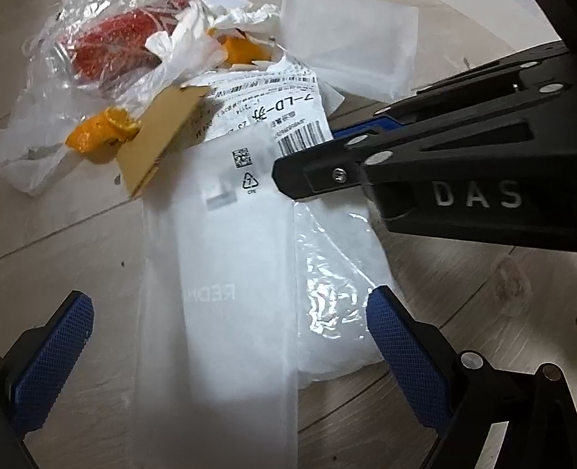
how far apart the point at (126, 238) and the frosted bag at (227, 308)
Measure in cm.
7.7
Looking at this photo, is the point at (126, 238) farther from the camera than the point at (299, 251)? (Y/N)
Y
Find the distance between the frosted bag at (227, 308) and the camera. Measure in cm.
15.3
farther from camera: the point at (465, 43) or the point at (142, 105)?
point at (465, 43)
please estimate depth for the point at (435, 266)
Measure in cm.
19.3
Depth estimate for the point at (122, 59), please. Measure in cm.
21.7
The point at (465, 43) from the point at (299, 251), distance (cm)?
42.4
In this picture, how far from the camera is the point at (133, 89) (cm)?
22.2
